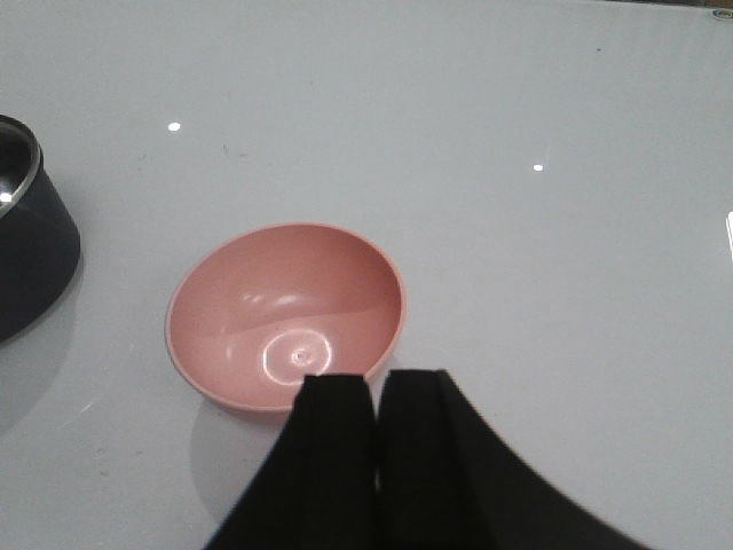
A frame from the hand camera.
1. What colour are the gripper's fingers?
The gripper's fingers are black.
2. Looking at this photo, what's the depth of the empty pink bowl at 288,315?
Roughly 36.8 cm
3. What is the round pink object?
It is an empty bowl.
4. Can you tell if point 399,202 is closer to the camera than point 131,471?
No
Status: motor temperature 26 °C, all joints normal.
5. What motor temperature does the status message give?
26 °C
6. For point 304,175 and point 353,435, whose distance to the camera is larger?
Point 304,175
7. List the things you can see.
pink bowl, black round object with a shiny rim, black gripper fingers, pale tabletop
